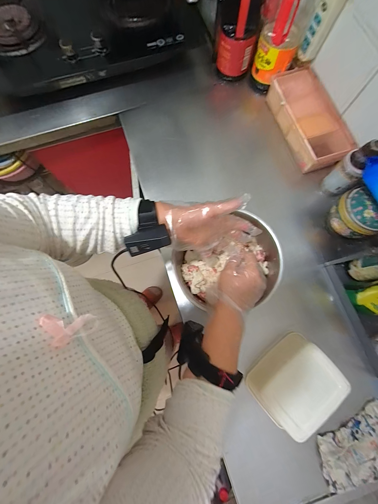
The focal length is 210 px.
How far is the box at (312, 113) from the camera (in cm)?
63.1
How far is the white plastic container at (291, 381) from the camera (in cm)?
47.3
